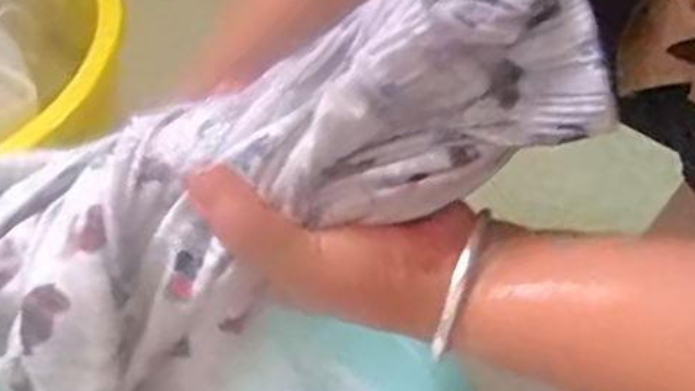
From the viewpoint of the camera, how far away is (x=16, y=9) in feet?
2.194

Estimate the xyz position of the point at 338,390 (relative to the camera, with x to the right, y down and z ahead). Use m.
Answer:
(-0.007, 0.153, 0.686)

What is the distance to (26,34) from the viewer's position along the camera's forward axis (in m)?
0.659

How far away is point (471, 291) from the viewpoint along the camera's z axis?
33.4 centimetres

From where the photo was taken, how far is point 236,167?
1.074ft

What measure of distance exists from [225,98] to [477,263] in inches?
4.58

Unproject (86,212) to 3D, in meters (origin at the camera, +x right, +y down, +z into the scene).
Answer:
(-0.098, 0.006, 0.334)

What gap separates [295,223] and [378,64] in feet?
0.220

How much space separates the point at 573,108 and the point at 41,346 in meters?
0.218

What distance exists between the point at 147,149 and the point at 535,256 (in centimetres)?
15.3

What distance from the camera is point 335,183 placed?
33.0 cm

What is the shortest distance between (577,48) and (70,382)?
230 millimetres

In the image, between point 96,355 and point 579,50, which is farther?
point 96,355

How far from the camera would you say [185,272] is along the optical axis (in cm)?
34.1

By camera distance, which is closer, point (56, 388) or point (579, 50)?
point (579, 50)

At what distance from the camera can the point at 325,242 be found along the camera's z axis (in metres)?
0.330

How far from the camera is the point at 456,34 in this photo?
30.6cm

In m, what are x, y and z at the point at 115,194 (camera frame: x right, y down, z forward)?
(-0.087, 0.000, 0.333)

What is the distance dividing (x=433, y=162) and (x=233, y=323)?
10.1 centimetres

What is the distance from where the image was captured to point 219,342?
1.147 ft
